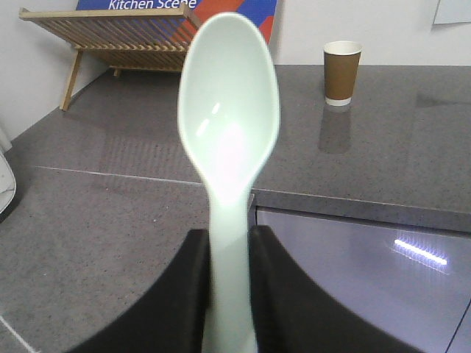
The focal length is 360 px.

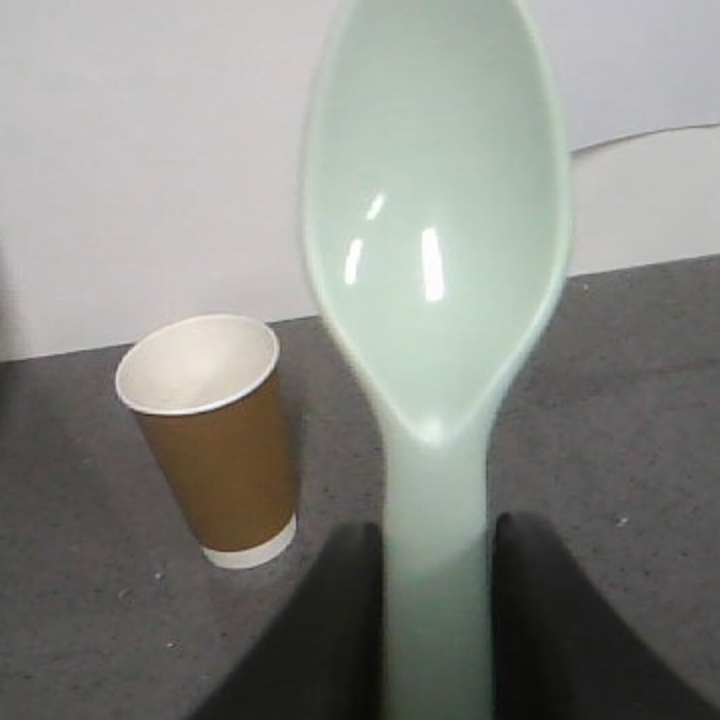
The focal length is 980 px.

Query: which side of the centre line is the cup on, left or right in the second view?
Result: Left
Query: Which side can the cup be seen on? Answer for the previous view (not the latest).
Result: Right
